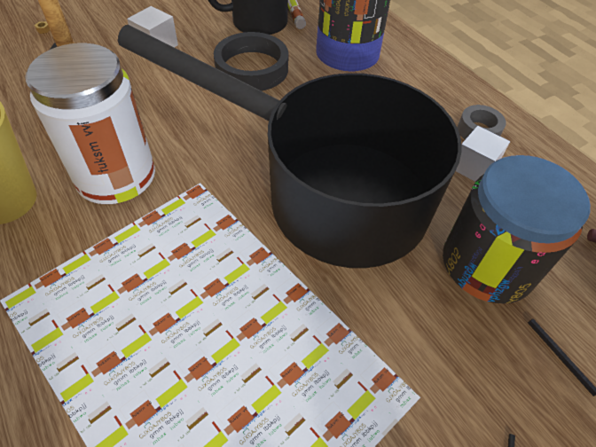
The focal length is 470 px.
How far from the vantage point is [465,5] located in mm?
2177

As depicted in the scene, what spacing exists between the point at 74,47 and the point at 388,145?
0.32 m

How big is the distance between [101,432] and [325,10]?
0.51m

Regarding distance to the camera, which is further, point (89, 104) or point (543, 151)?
point (543, 151)

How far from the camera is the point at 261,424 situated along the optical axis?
0.36m

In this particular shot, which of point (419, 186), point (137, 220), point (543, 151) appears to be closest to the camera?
point (137, 220)

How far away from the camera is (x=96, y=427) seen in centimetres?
35.2

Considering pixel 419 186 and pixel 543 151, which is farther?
pixel 543 151

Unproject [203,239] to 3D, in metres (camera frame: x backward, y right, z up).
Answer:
(-0.457, -0.091, -0.015)

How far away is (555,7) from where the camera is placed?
219.5cm

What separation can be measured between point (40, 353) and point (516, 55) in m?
2.08

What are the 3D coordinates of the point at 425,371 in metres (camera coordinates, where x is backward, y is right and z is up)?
(-0.386, 0.104, -0.120)

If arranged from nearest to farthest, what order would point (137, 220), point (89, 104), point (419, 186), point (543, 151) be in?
1. point (89, 104)
2. point (137, 220)
3. point (419, 186)
4. point (543, 151)

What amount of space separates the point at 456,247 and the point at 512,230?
68mm

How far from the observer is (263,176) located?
509 millimetres

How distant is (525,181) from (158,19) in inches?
19.26

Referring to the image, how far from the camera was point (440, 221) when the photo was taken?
0.48m

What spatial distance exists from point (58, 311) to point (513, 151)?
1.646 ft

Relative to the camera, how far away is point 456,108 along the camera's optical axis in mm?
589

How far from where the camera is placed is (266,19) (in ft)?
2.14

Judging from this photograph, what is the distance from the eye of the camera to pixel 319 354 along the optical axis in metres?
0.39

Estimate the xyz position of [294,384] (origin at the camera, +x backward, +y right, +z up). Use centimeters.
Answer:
(-37.6, -0.2, -12.8)
